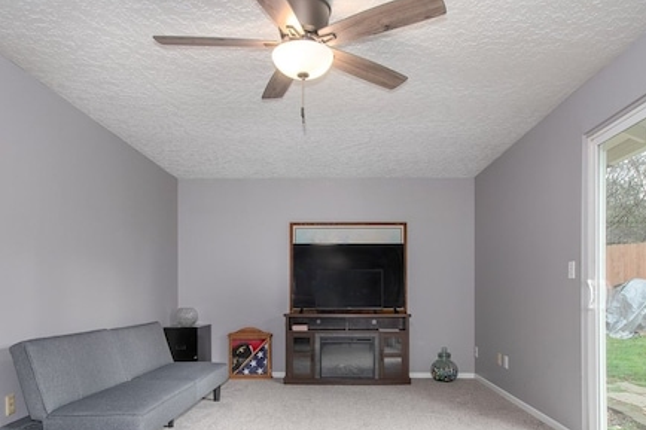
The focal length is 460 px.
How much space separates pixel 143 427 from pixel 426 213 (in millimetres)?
4069

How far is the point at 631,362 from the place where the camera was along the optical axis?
8.69ft

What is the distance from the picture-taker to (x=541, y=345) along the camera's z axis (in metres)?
3.64

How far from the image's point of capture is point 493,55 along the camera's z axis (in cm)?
275

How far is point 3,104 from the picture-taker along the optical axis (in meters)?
2.85

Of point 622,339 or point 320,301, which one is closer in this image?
point 622,339

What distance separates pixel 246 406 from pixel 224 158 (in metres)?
2.49

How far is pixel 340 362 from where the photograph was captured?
16.6 feet

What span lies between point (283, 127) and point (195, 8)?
172cm

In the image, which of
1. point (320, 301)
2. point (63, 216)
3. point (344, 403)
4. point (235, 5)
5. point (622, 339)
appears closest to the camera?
point (235, 5)

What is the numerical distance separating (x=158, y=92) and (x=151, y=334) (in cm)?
205

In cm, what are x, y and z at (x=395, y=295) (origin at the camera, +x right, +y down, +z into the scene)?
(85, 96, 539)

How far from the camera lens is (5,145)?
2854 mm

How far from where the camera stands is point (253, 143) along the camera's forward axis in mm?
4446

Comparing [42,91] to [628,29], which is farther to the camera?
[42,91]

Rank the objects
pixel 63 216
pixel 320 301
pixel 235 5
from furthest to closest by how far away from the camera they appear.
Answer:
pixel 320 301, pixel 63 216, pixel 235 5

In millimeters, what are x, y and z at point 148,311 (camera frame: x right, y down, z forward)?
(-1793, 1004, 4738)

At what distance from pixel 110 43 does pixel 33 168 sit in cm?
105

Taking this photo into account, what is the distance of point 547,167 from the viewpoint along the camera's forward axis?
370 cm

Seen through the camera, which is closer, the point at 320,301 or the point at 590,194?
the point at 590,194

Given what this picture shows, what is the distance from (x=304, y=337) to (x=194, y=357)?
3.91 feet

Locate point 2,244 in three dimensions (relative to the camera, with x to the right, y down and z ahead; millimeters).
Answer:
(-1886, 184, 2771)

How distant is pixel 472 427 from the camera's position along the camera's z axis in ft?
11.0
